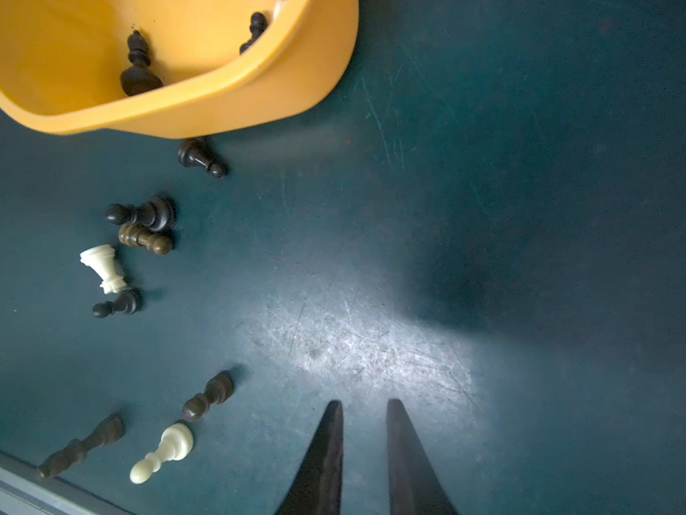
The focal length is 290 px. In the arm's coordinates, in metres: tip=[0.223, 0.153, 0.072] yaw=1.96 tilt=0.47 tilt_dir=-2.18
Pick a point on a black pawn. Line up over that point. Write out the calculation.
Black pawn: pixel (193, 155)
Where the gripper would land: (355, 421)
Offset right in the picture ≈ -0.110 m
Offset up in the picture ≈ 0.097 m
Picture right, in the arm's axes = (cos(yaw), sin(yaw)) = (cos(1.96), sin(1.96)) = (-0.379, 0.925)
Picture up, in the arm's axes = (-sin(yaw), cos(yaw)) = (-0.925, -0.379)
Move = offset right × picture right + offset up × picture up = -0.110 × (-0.379, 0.925) + 0.097 × (-0.925, -0.379) = (-0.048, -0.139) m
Goal = tip + move = (0.223, 0.153) + (-0.048, -0.139) = (0.175, 0.014) m
Distance to move = √((-0.048)² + (-0.139)²) = 0.147 m
Lined up before moving (within 0.02 m)? 0.147 ≥ 0.02, so no
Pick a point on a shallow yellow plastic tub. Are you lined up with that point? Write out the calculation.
Shallow yellow plastic tub: pixel (46, 49)
Where the gripper would land: (355, 421)
Offset right in the picture ≈ -0.158 m
Offset up in the picture ≈ 0.137 m
Picture right, in the arm's axes = (cos(yaw), sin(yaw)) = (cos(1.96), sin(1.96)) = (-0.379, 0.925)
Picture up, in the arm's axes = (-sin(yaw), cos(yaw)) = (-0.925, -0.379)
Move = offset right × picture right + offset up × picture up = -0.158 × (-0.379, 0.925) + 0.137 × (-0.925, -0.379) = (-0.067, -0.198) m
Goal = tip + move = (0.223, 0.153) + (-0.067, -0.198) = (0.156, -0.045) m
Distance to move = √((-0.067)² + (-0.198)²) = 0.209 m
Lined up (within 0.02 m)? 0.209 ≥ 0.02, so no
